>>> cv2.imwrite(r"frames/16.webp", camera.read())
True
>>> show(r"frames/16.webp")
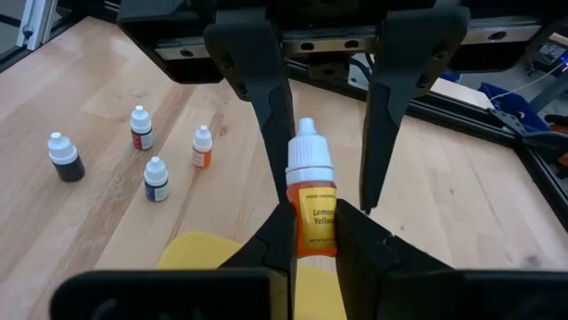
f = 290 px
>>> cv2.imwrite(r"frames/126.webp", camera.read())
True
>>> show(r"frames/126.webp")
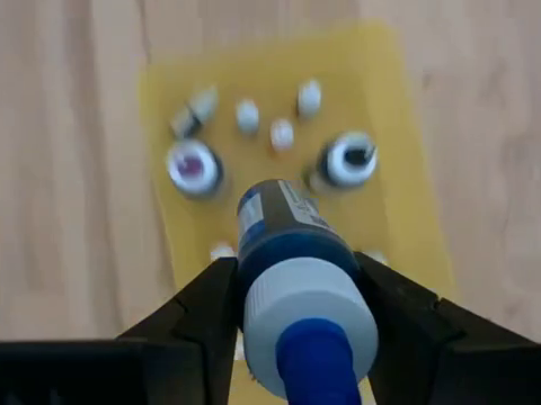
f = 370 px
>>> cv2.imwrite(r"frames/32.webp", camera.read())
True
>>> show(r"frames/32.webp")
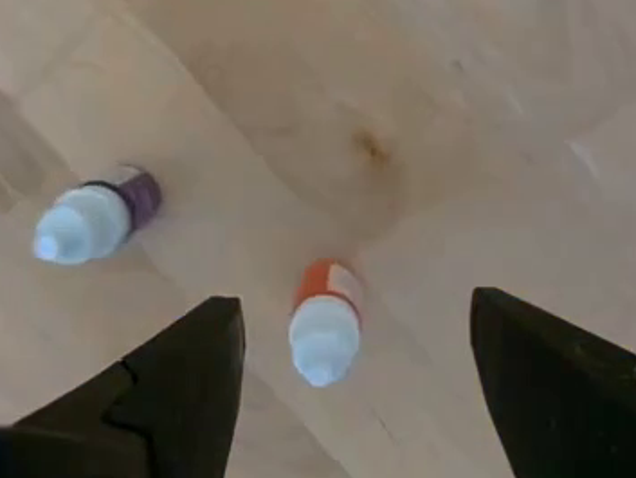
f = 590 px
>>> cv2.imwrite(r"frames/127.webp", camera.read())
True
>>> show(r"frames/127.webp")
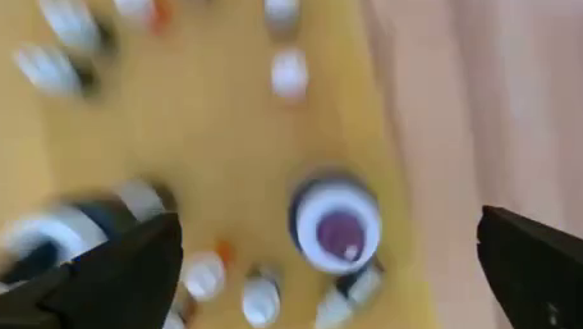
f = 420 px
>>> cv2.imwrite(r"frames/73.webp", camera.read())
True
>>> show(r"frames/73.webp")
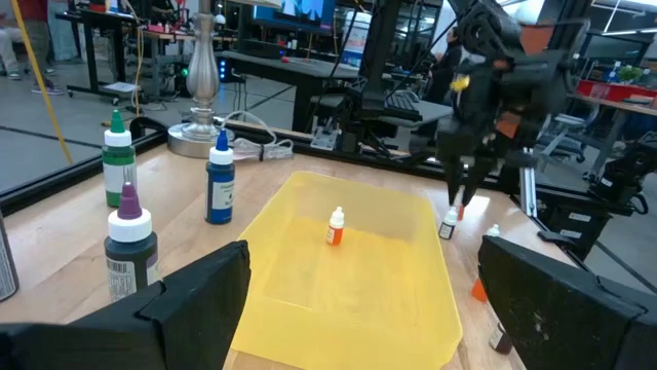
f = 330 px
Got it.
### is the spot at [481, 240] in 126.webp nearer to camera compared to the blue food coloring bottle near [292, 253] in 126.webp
No.

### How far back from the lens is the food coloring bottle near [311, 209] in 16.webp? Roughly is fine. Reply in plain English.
The food coloring bottle near [311, 209] in 16.webp lies at roughly 10 cm from the camera.

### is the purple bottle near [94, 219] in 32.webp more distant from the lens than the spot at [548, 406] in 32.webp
Yes.

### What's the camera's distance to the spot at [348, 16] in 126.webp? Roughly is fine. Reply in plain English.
Judging by eye, the spot at [348, 16] in 126.webp is 33 cm from the camera.

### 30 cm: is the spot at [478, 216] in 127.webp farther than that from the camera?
No.

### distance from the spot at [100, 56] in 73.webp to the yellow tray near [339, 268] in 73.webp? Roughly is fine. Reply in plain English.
A straight line from the spot at [100, 56] in 73.webp to the yellow tray near [339, 268] in 73.webp would be 476 cm long.

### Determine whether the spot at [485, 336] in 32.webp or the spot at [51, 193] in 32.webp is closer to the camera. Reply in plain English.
Between the spot at [485, 336] in 32.webp and the spot at [51, 193] in 32.webp, the lens is nearest to the spot at [485, 336] in 32.webp.

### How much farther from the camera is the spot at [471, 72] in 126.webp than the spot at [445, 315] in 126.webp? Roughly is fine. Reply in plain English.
The range offset of the spot at [471, 72] in 126.webp beyond the spot at [445, 315] in 126.webp is 27 cm.

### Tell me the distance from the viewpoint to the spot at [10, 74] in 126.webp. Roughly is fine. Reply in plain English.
The spot at [10, 74] in 126.webp has a depth from the camera of 32 cm.

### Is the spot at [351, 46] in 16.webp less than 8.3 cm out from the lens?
No.

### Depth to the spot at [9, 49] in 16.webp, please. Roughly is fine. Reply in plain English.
The depth at the spot at [9, 49] in 16.webp is 32 cm.

